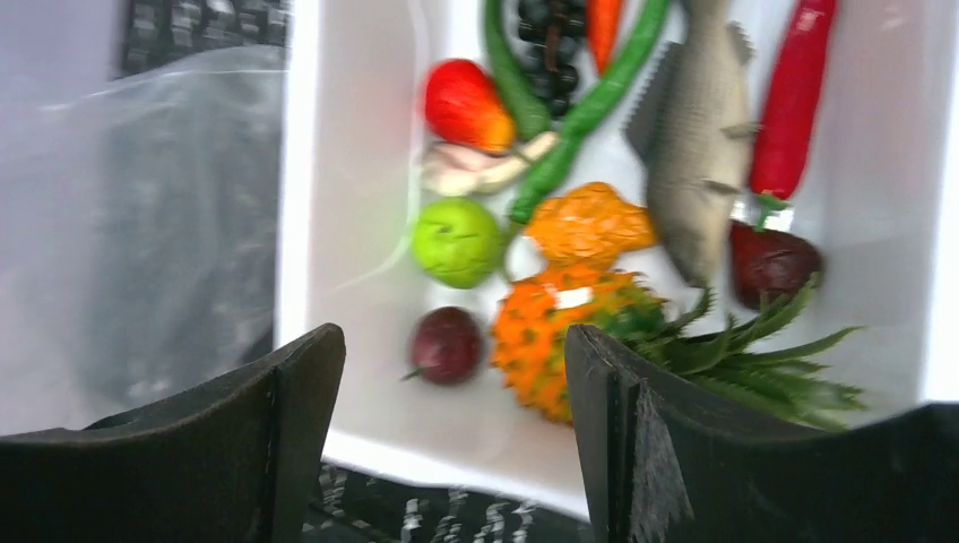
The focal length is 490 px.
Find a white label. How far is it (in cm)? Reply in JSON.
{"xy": [570, 299], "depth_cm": 26.8}
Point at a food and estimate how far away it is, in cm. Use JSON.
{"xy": [457, 236], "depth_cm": 33.1}
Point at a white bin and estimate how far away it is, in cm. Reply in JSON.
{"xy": [417, 432], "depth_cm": 28.1}
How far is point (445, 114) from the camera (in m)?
0.345
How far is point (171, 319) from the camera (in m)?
0.550
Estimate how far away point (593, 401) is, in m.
0.117
